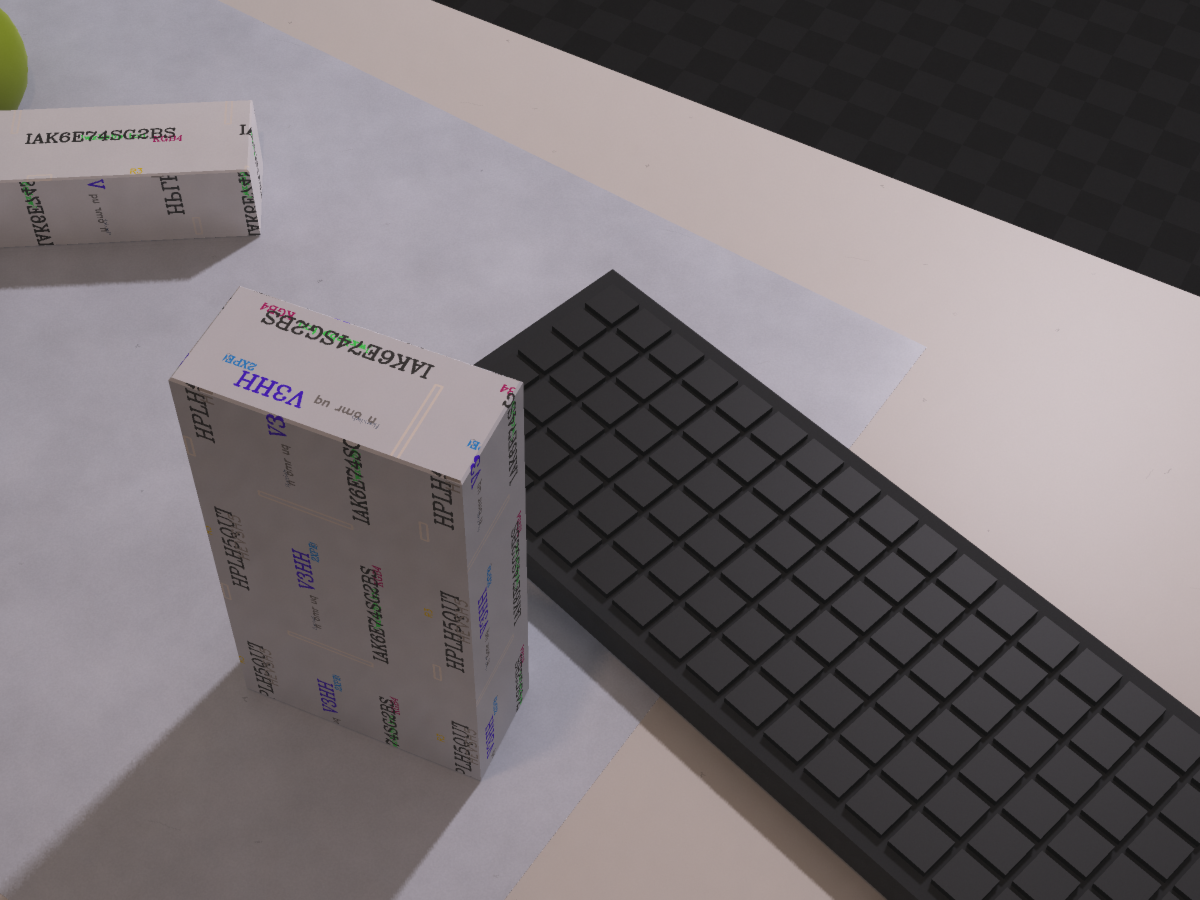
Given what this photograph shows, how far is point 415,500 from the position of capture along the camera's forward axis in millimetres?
520

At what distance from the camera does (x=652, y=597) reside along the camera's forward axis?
670mm

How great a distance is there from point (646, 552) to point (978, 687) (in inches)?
5.15

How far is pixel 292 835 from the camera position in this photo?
62.6 cm

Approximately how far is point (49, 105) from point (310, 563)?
1.254ft

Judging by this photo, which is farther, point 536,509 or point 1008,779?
point 536,509

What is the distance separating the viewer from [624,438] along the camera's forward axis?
717 millimetres

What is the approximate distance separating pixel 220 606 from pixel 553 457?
13.9 centimetres

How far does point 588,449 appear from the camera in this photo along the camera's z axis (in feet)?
2.335

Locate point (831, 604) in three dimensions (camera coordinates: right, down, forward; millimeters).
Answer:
(86, 57, 673)

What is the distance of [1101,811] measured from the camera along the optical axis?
619mm

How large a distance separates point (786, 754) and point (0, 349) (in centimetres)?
37.1

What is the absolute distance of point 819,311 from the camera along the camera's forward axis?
78.3cm

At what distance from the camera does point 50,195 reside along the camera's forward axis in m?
0.774

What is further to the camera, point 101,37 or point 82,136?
point 101,37

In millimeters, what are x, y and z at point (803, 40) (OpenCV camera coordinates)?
(238, -479, 2129)

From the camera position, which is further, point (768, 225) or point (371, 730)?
point (768, 225)

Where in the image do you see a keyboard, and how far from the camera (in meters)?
[838, 627], 0.663 meters
